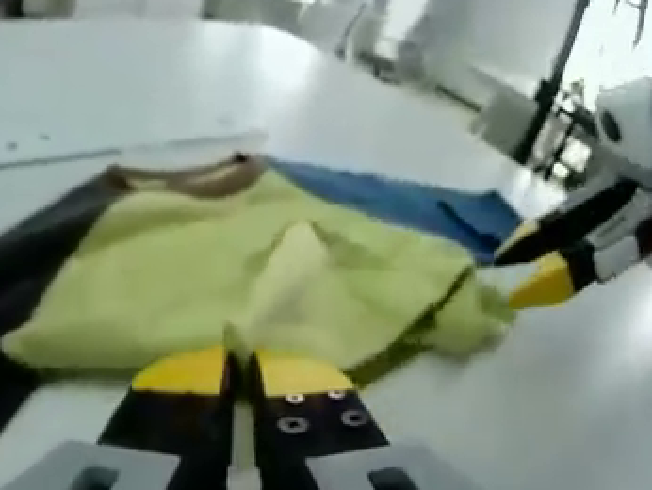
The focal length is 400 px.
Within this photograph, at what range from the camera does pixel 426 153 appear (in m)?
0.535

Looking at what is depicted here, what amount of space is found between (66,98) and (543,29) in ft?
15.308

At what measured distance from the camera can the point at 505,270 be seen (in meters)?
0.360

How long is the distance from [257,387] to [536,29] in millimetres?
4781

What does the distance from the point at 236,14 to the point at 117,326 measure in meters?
2.887

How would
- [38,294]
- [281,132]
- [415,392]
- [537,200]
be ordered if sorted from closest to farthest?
[38,294] → [415,392] → [281,132] → [537,200]

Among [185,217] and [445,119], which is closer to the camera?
[185,217]

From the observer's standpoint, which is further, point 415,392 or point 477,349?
point 477,349

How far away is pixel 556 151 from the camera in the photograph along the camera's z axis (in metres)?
1.636

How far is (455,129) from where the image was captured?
693 millimetres

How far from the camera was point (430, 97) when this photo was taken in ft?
13.669

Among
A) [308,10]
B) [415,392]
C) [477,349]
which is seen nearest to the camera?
[415,392]

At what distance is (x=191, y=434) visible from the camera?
0.075 m

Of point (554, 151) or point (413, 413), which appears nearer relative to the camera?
point (413, 413)

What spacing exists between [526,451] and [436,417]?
73 mm

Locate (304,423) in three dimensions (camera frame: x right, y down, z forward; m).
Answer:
(-0.003, 0.040, 0.084)

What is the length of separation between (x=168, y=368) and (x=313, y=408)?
41 mm

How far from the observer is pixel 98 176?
267mm

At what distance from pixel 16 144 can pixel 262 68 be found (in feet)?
1.497

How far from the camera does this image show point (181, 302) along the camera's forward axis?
0.695ft

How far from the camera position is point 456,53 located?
419.4 cm

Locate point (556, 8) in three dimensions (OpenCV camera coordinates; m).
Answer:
(2.704, -2.340, 3.294)

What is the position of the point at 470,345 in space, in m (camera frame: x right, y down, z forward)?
(0.100, 0.070, 0.257)
